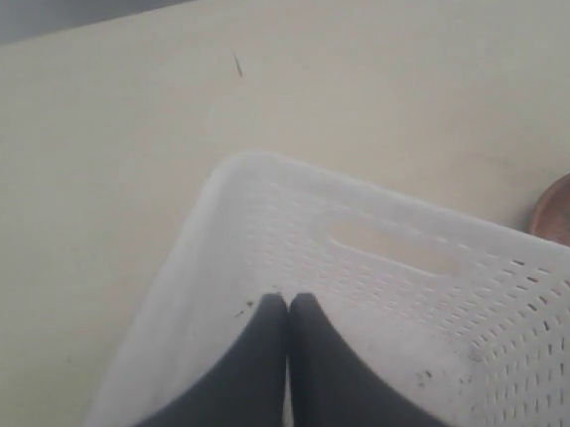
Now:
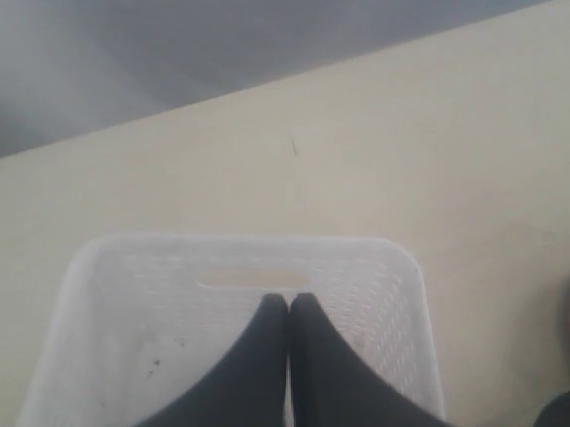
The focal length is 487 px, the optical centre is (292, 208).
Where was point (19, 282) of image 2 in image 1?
out of view
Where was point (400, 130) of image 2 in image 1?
[356, 54]
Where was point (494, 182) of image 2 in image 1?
[453, 110]
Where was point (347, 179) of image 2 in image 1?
[297, 104]
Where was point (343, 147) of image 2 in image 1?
[293, 70]
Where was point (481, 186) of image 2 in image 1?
[439, 114]
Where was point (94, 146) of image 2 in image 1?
[2, 61]
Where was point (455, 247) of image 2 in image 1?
[411, 177]
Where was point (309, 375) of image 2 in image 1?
on the gripper
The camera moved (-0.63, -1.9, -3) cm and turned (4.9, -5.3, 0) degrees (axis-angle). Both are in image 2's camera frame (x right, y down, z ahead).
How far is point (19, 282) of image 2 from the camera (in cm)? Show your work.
In image 1: out of view, so can't triangulate
Depth ~ 30.0 cm
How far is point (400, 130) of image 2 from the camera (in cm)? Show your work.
In image 1: (356, 54)
Lens distortion: small
Without the rotation = (356, 54) rotated by (-4.9, 5.3, 0) degrees = (401, 97)
Disparity in y = 97 - 130 = -33 px
Pixels from centre = 97 - 208 = -111 px
Depth = (focal length * move down - pixels from centre * move ahead) / disparity = (487 * (-1.9) - (-111) * (-3)) / (-33) = (-925.3 - 333) / (-33) = -1258.3 / (-33) = 38.1 cm
